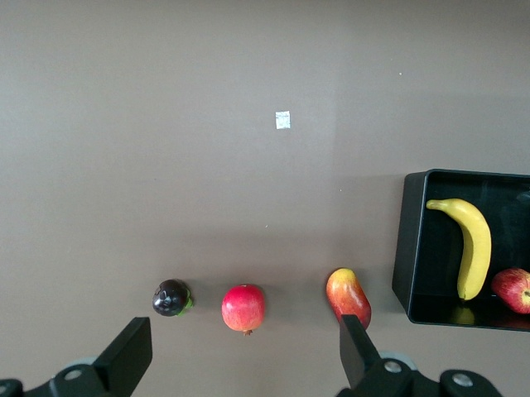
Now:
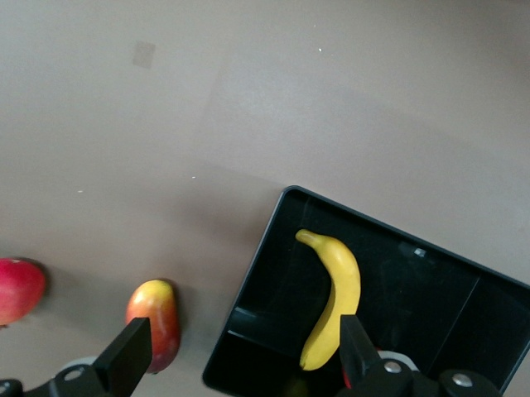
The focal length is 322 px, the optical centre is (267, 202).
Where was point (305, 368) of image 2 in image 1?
[466, 298]
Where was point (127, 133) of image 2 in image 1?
[287, 176]
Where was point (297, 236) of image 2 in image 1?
[428, 205]
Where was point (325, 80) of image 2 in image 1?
[410, 92]
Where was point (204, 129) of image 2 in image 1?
[337, 155]
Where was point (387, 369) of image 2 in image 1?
on the gripper
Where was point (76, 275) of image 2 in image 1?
[279, 286]
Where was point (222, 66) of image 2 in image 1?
[337, 108]
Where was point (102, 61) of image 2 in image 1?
[257, 134]
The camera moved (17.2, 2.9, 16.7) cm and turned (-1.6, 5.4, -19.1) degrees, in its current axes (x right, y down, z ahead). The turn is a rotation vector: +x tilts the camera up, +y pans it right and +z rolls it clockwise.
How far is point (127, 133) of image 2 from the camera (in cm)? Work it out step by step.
Match in image 1: (287, 176)
Lens distortion: small
With the camera's turn undone = (287, 176) rotated by (1.6, -5.4, 19.1) degrees = (266, 170)
Shift in x = 266 - 127 = 139 px
Pixels from centre = 266 - 267 = -1 px
Depth = (focal length * move right - pixels from centre * move ahead) / shift = (322 * 17.2 - (-1) * 16.7) / 139 = (5538.4 - (-16.7)) / 139 = 5555.1 / 139 = 40.0 cm
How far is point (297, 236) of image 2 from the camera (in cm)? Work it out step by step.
Match in image 1: (428, 205)
Lens distortion: small
With the camera's turn undone = (428, 205) rotated by (1.6, -5.4, 19.1) degrees = (384, 242)
Shift in x = 384 - 297 = 87 px
Pixels from centre = 384 - 267 = 117 px
Depth = (focal length * move right - pixels from centre * move ahead) / shift = (322 * 17.2 - 117 * 16.7) / 87 = (5538.4 - 1953.9) / 87 = 3584.5 / 87 = 41.2 cm
